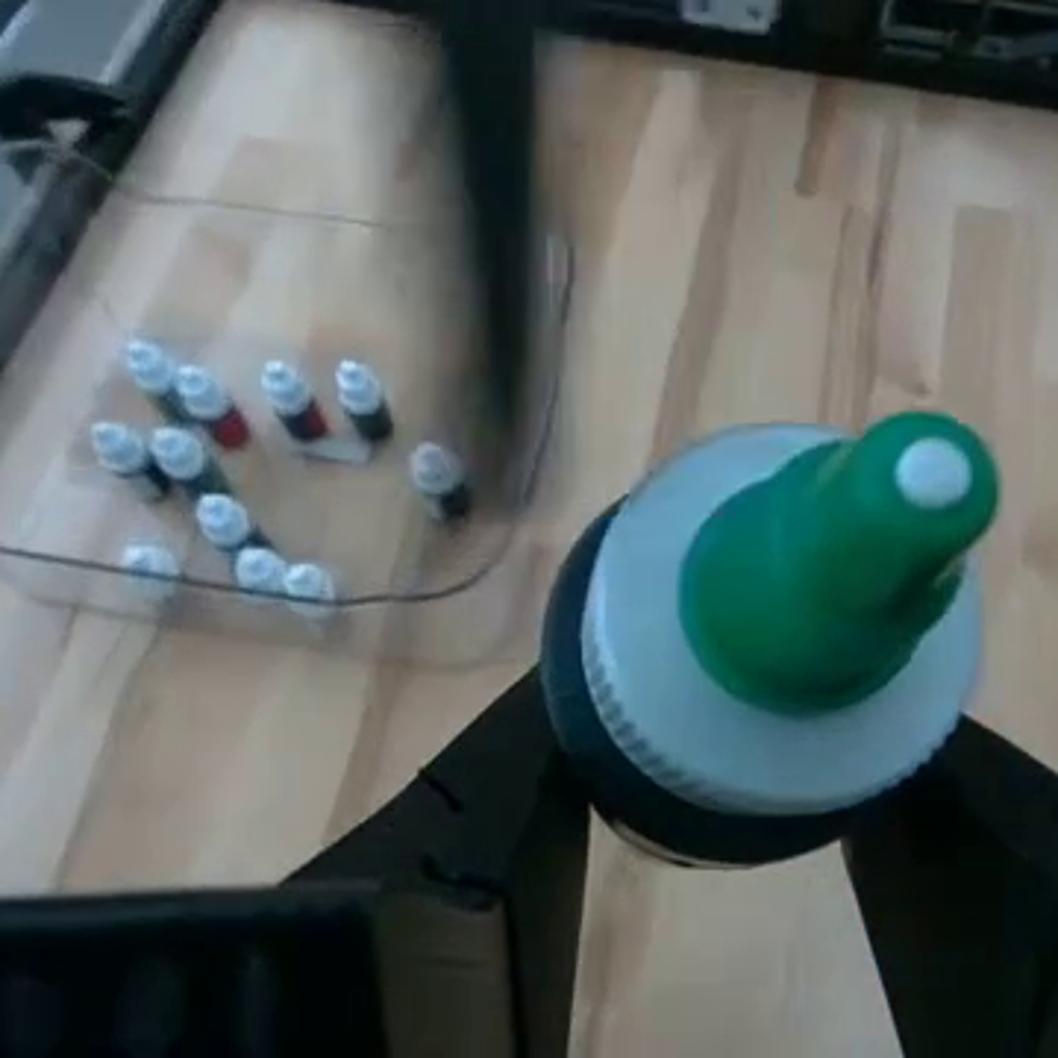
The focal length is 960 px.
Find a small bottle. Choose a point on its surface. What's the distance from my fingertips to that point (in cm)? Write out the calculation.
Where the fingertips would meet: pixel (725, 704), depth ≈ 11.0 cm
Small bottle: pixel (121, 454), depth ≈ 39.6 cm
Forward = object depth - fingertip depth = 39.6 - 11.0 = 28.6 cm
Right of the fingertips ≈ -22.6 cm
Down from the fingertips ≈ -5.4 cm
Straight-line distance = sqrt(forward^2 + right^2 + down^2) = sqrt(28.6^2 + (-22.6)^2 + (-5.4)^2) = 36.8 cm
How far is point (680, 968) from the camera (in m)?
0.353
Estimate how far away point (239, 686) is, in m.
0.396
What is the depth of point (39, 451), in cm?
44.2
